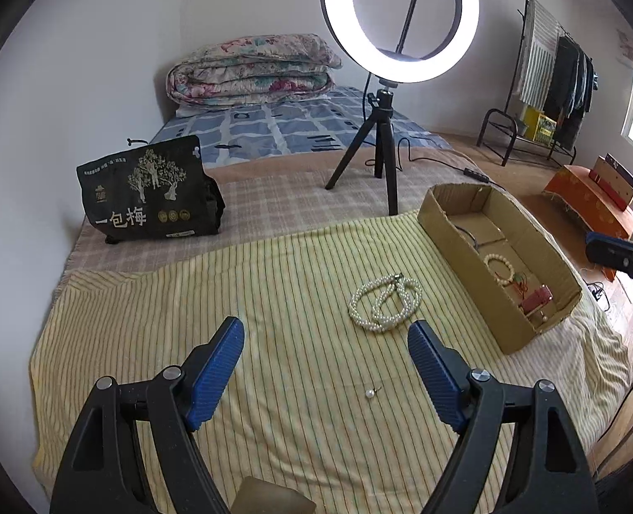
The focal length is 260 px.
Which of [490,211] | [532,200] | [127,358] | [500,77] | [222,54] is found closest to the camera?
[127,358]

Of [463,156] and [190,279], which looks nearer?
[190,279]

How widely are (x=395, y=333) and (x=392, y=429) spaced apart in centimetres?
10.3

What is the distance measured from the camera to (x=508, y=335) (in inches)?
8.62

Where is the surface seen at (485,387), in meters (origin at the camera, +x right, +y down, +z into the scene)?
(0.053, 0.042, 0.060)

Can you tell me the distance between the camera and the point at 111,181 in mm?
272

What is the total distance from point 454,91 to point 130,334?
225.3 cm

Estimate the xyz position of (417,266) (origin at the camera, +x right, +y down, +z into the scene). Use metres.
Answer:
(0.134, 0.012, 0.322)

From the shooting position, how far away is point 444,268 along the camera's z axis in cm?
31.9

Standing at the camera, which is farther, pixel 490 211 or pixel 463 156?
pixel 463 156

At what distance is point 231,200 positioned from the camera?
1.353 ft

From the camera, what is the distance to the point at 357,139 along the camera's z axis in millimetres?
375

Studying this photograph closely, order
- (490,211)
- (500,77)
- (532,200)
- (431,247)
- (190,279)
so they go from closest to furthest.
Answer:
(190,279) < (431,247) < (490,211) < (532,200) < (500,77)

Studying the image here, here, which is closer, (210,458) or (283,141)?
(210,458)

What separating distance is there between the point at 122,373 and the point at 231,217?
27.7 centimetres

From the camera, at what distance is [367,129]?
35.6cm

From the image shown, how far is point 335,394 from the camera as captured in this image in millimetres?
213

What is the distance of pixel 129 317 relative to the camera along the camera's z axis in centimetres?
24.7

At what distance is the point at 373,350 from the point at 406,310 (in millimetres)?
56

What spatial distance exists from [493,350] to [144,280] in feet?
1.46

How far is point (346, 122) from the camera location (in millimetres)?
773

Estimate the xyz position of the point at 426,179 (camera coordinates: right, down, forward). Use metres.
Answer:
(0.230, -0.163, 0.488)

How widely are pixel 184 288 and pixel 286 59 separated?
975 millimetres
